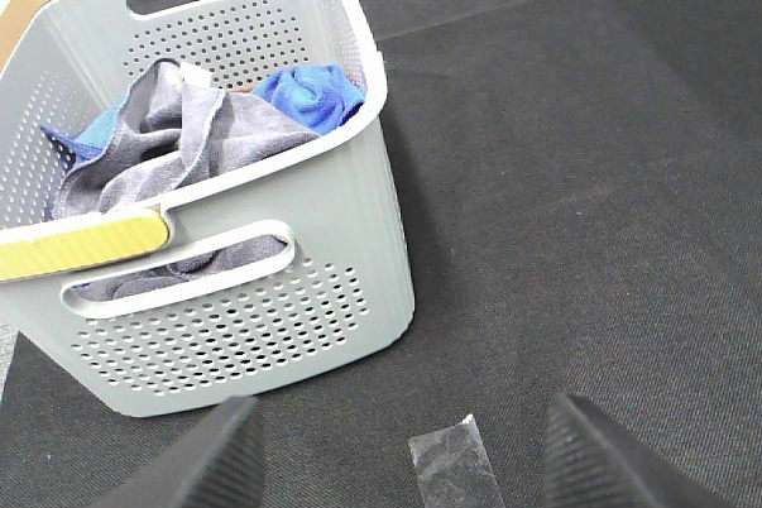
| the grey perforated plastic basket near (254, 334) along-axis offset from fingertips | 25 centimetres |
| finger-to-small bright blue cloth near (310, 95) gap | 44 centimetres |
